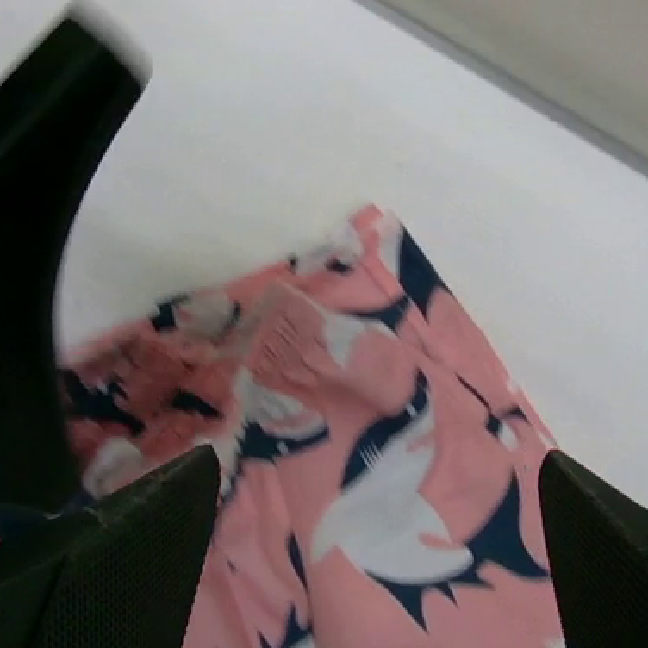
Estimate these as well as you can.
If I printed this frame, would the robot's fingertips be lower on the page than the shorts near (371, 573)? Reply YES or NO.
NO
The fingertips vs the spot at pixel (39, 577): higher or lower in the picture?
higher
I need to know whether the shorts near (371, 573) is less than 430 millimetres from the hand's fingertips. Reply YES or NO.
YES
